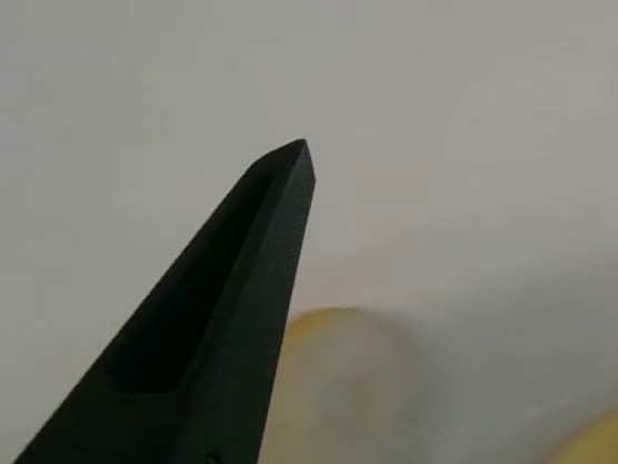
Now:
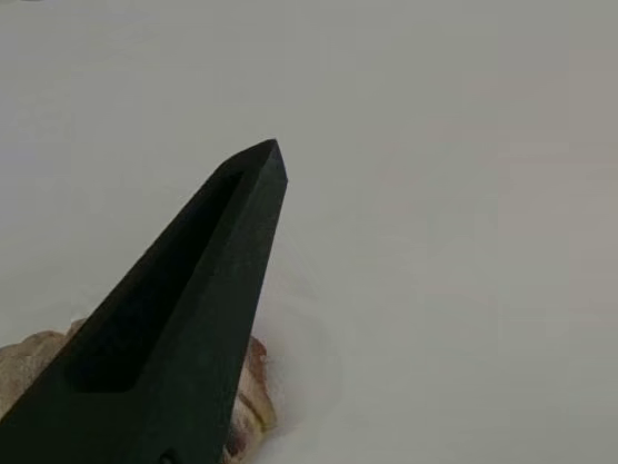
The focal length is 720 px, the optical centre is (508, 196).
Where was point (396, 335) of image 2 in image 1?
out of view
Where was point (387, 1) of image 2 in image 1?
out of view
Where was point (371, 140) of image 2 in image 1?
out of view
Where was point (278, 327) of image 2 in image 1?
out of view
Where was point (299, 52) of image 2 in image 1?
out of view
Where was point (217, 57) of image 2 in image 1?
out of view
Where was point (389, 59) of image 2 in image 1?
out of view
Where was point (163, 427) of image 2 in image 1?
on the gripper
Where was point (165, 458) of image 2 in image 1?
on the gripper
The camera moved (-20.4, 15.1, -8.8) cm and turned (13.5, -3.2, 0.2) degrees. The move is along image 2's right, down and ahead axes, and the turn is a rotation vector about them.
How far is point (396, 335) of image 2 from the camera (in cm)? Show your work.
Same point in image 1: out of view, so can't triangulate
Depth: about 28.4 cm
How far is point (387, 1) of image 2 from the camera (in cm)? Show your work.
Same point in image 1: out of view, so can't triangulate
Depth: about 32.8 cm
